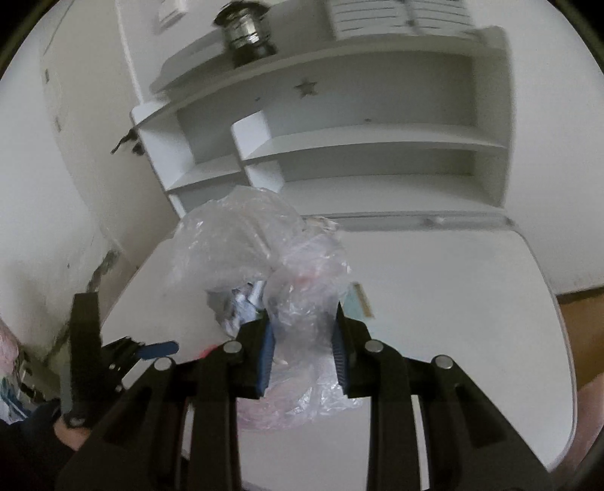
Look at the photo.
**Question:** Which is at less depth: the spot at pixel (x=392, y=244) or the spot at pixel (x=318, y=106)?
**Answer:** Should be the spot at pixel (x=392, y=244).

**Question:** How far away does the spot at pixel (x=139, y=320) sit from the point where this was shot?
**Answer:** About 32 cm from the camera.

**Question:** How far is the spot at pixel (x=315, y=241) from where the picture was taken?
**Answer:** It's about 13 cm away.

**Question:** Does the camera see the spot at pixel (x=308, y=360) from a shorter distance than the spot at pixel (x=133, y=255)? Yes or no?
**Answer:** Yes

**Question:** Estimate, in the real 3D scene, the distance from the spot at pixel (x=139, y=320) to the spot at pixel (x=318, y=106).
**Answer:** It comes to 55 cm.

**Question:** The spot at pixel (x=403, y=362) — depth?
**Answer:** Its depth is about 7 cm.

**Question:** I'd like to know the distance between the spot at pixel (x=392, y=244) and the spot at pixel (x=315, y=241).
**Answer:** ~24 cm

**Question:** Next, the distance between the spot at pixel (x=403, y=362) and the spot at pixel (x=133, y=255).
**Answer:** 155 cm or so.

